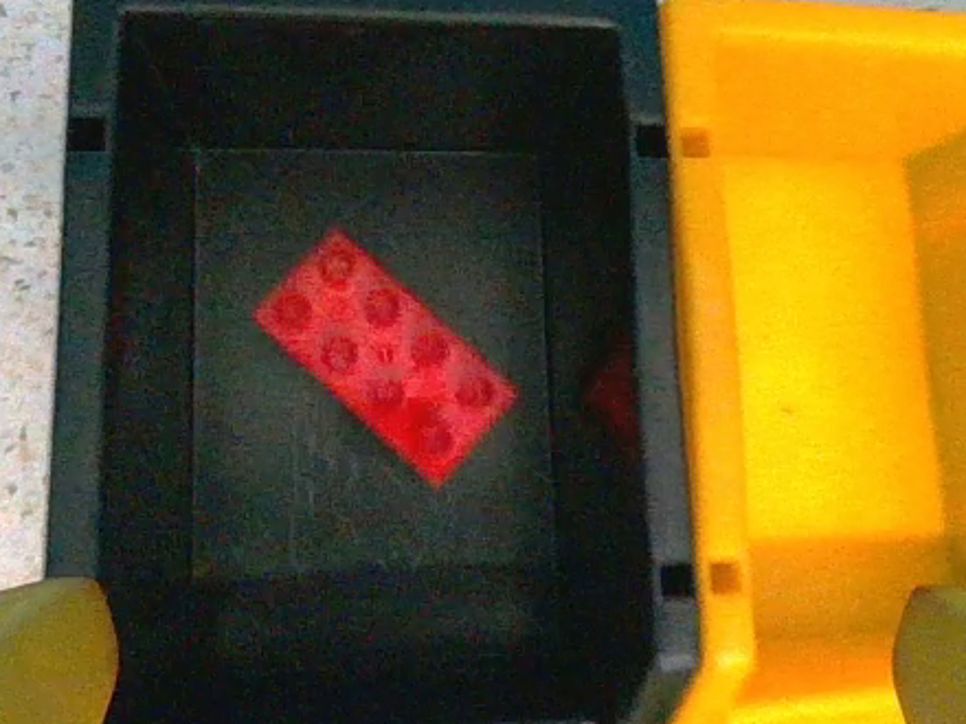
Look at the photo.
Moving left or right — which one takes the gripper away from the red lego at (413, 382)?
right
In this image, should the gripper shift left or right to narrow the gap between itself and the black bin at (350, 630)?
left
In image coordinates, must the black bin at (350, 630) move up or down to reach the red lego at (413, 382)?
up
